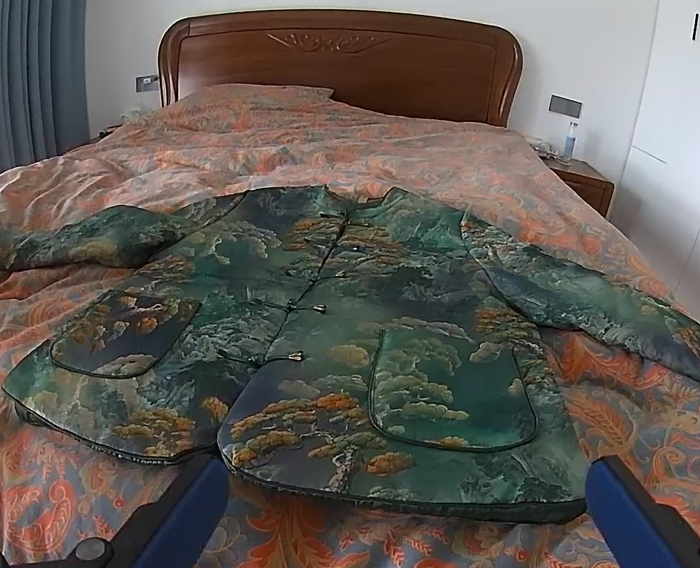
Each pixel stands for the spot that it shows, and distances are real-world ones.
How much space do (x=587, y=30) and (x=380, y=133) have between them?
57.49 inches

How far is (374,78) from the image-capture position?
1.91 meters

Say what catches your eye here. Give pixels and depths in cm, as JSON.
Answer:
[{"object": "bedside table", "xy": [587, 188], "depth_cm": 183.2}, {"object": "small bottle", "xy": [568, 140], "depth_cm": 204.1}, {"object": "carved wooden headboard", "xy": [342, 58], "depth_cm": 187.9}]

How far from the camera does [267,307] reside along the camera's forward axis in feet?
1.52

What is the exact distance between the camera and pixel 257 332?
421 millimetres

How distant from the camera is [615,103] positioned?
1.96m

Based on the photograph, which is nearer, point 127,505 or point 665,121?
point 127,505

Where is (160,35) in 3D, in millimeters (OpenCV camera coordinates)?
(-1085, -1379, 1967)

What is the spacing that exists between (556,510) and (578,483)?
1.07 inches

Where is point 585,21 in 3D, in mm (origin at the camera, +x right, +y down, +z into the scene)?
(1177, -1455, 1775)

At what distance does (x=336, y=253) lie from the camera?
0.59 metres

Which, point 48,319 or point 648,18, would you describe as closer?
point 48,319

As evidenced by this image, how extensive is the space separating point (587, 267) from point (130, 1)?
8.570 feet

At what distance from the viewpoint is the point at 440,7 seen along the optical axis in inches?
72.30

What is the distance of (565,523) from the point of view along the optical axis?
9.96 inches

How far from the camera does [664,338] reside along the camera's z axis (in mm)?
422

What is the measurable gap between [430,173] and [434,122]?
84.2 centimetres

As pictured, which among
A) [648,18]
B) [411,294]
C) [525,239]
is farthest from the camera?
[648,18]
